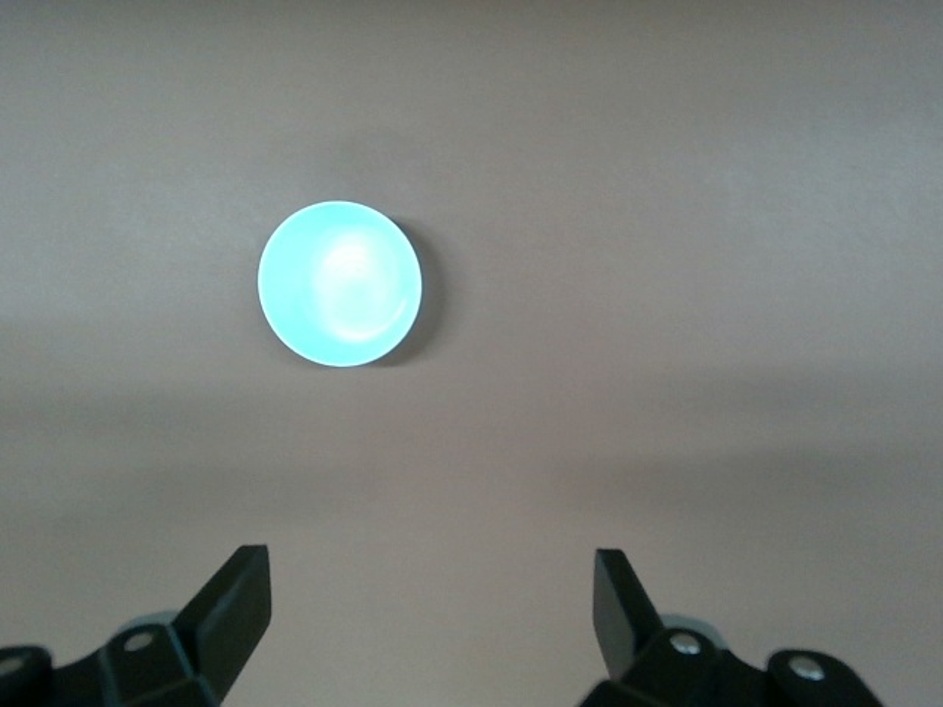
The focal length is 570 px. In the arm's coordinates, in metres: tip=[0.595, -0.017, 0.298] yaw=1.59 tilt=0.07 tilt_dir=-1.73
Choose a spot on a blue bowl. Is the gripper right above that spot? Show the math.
Blue bowl: pixel (339, 265)
Going straight down, the gripper lands at: (484, 391)
Offset right in the picture ≈ -0.113 m
Offset up in the picture ≈ 0.101 m
Picture right, in the arm's axes = (cos(yaw), sin(yaw)) = (cos(1.59), sin(1.59)) = (-0.019, 1.000)
Picture up, in the arm's axes = (-sin(yaw), cos(yaw)) = (-1.000, -0.019)
Move = offset right × picture right + offset up × picture up = -0.113 × (-0.019, 1.000) + 0.101 × (-1.000, -0.019) = (-0.099, -0.115) m
New position = tip + move = (0.595, -0.017) + (-0.099, -0.115) = (0.496, -0.132) m
Distance to move = √((-0.099)² + (-0.115)²) = 0.152 m
Lined up (within 0.02 m)? 0.152 ≥ 0.02, so no
